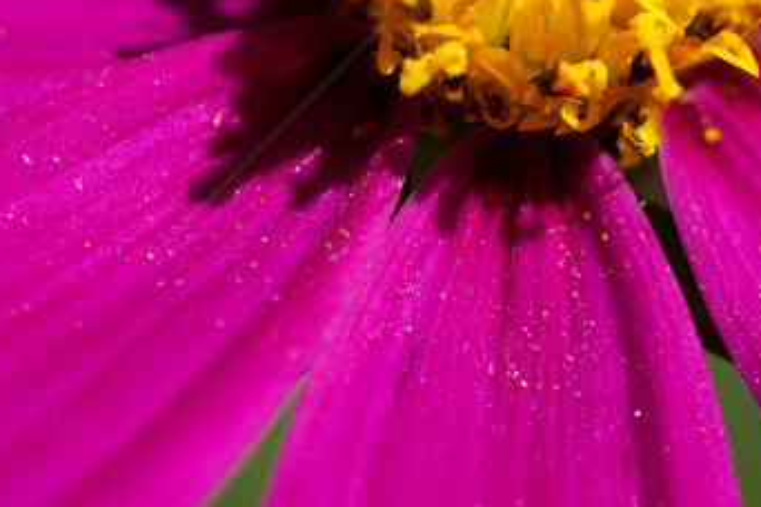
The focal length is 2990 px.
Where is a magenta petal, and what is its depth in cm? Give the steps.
Pixel: (515, 348)
Endpoints: (292, 428), (679, 290)
Size in pixels = √((679 − 292)² + (428 − 290)²) = 411 px
Physical size ≈ 1.0 cm
Depth = focal length × physical size / size in pixels = 2990 × 1.0 / 411 = 7.3 cm
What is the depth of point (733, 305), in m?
0.078
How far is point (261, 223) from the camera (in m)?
0.077
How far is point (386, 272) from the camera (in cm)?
7.7
